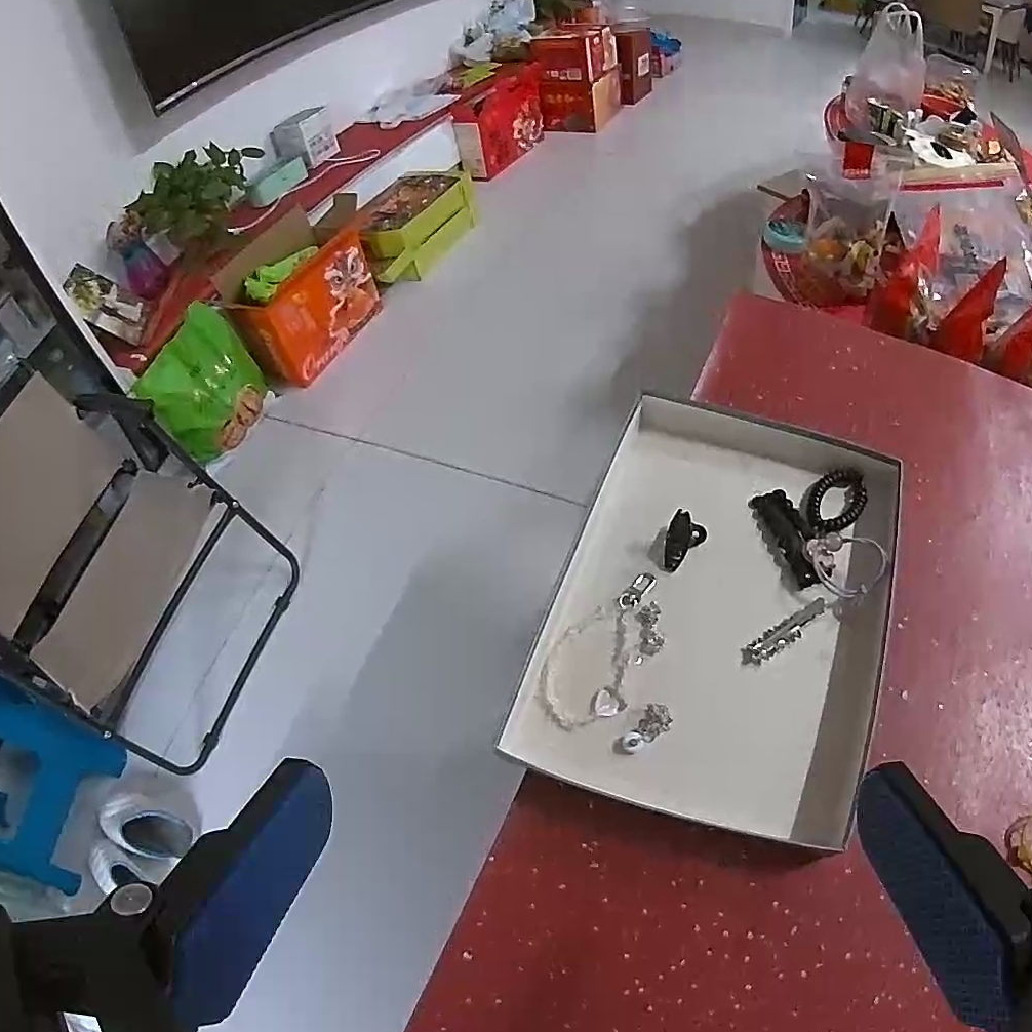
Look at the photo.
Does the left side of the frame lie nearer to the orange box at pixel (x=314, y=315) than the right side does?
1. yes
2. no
1

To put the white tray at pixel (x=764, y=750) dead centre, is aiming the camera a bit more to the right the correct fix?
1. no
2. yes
2

